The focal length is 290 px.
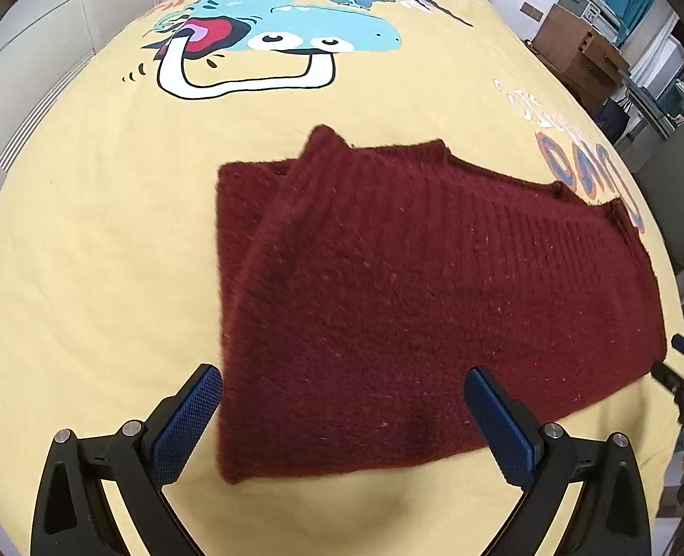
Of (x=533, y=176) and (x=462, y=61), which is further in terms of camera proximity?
(x=462, y=61)

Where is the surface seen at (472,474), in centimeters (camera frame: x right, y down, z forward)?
(8.9, 13.3, 14.8)

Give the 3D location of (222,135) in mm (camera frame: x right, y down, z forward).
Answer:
(-109, -131, 225)

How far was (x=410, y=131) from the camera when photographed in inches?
10.13

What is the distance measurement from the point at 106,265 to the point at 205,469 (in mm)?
166

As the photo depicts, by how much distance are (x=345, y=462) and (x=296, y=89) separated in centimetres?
33.7

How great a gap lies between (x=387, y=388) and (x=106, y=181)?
0.30 meters

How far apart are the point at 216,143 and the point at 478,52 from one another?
1.968 feet

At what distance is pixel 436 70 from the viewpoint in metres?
0.34

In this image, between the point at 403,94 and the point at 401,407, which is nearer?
the point at 401,407

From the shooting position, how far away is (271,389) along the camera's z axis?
144 mm

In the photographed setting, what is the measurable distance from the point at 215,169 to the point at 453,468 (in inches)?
11.21

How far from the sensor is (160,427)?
0.06 meters

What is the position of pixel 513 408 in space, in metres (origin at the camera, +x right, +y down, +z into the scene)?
(0.054, 0.041, 0.073)

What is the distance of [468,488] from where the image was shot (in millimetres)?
144

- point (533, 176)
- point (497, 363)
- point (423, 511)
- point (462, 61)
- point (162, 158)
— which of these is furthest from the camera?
point (462, 61)

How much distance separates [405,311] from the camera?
0.17 metres

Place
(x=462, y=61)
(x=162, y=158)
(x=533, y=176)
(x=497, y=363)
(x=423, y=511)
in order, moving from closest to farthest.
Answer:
(x=423, y=511)
(x=497, y=363)
(x=162, y=158)
(x=533, y=176)
(x=462, y=61)

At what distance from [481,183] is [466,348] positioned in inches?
5.74

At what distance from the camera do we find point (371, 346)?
0.534 ft

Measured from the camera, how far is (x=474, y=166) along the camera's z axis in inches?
9.49

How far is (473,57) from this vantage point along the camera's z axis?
0.41 meters
